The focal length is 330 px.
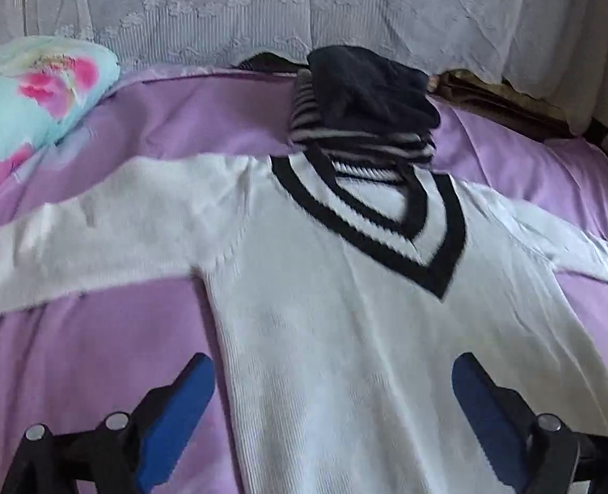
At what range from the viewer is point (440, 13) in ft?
1.716

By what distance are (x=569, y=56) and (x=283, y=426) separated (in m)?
1.055

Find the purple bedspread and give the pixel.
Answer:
(42, 380)

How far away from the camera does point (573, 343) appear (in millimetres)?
212

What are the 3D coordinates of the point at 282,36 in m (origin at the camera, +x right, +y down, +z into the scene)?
(-0.056, -0.448, 0.588)

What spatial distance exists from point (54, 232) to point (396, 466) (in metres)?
0.306

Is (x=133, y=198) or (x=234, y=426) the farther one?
(x=133, y=198)

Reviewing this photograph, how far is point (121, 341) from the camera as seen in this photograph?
166 mm

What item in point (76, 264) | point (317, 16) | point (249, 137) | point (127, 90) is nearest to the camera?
point (76, 264)

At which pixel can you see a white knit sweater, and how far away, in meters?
(359,354), 0.195 meters

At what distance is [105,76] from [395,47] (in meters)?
0.577

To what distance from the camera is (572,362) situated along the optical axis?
197 mm

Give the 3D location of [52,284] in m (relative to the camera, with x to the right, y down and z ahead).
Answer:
(-0.182, 0.023, 0.181)

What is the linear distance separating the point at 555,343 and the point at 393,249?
174mm

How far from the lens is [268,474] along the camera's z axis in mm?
133

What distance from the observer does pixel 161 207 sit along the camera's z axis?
0.252 meters

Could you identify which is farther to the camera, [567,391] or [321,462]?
[567,391]

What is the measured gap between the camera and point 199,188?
0.279 meters

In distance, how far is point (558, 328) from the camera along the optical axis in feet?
0.740

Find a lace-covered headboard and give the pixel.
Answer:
(279, 0)
